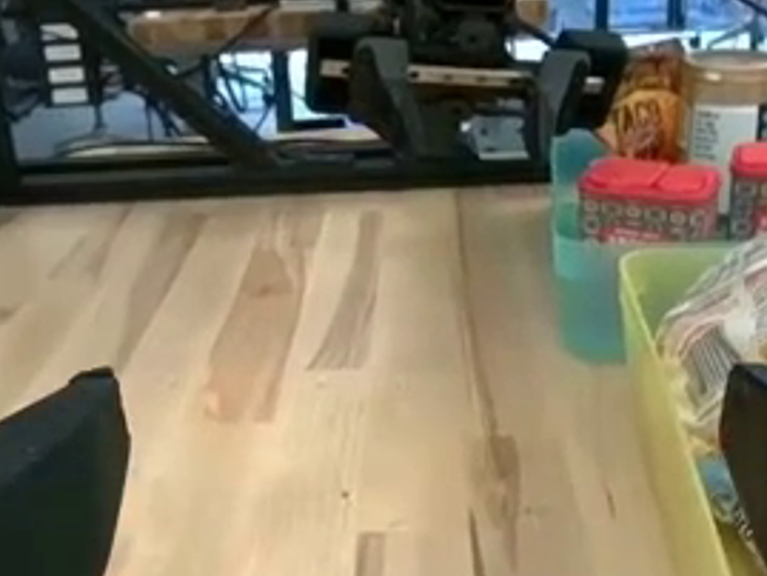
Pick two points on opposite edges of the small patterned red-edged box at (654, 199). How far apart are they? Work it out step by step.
Physical size: about 6.4 cm
Endpoints: (583, 199), (717, 199)
Size in the image = 717 - 583 = 134 px
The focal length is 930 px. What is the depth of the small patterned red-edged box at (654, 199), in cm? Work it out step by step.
Distance from the camera = focal length * physical size / size in the image = 930 * 6.4 / 134 = 44.4 cm
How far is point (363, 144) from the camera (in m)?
0.782
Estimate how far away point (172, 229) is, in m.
0.686
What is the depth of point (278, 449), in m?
0.417
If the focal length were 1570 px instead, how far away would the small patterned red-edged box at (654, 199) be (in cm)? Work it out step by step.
Distance from the camera = focal length * physical size / size in the image = 1570 * 6.4 / 134 = 75.0 cm
